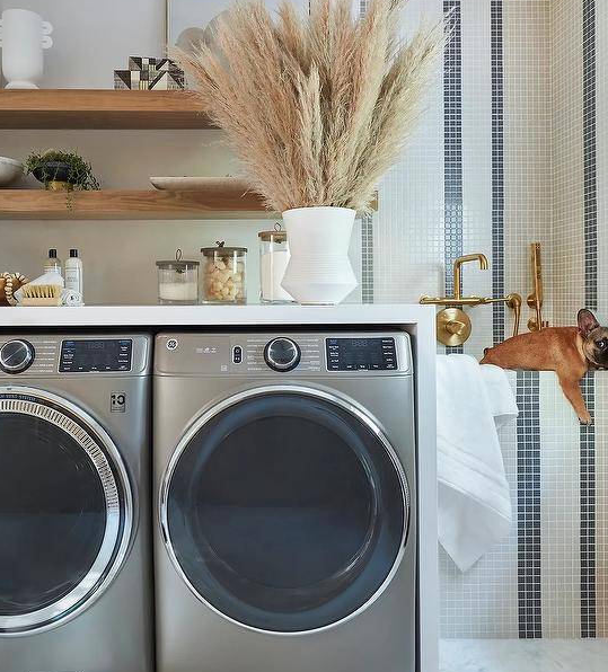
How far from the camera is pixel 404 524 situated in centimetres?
161

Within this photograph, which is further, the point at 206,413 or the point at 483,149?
the point at 483,149

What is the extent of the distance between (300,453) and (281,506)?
134mm

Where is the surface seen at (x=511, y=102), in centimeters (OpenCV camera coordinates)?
(79, -90, 265)

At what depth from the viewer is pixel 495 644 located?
1.99 meters

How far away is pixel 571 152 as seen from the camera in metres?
2.50

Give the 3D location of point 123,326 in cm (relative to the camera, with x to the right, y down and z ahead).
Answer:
(-46, -2, 172)

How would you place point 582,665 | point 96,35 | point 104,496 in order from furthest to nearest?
point 96,35 → point 582,665 → point 104,496

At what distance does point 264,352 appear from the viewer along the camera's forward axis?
1635 millimetres

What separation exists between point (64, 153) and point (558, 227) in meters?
1.83

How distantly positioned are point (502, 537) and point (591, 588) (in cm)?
38

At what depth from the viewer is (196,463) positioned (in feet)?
5.24

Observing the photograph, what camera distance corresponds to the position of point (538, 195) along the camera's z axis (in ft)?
8.73

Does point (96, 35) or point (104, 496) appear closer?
point (104, 496)

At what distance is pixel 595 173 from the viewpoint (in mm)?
2349

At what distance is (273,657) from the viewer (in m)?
1.63

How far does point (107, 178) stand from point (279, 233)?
0.85m

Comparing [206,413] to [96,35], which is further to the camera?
[96,35]

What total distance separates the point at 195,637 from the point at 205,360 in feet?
2.15

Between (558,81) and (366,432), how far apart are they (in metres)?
1.72

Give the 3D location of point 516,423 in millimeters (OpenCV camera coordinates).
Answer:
(612, 252, 2009)

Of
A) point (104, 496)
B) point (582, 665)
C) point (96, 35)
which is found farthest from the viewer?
point (96, 35)

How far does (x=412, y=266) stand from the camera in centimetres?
263
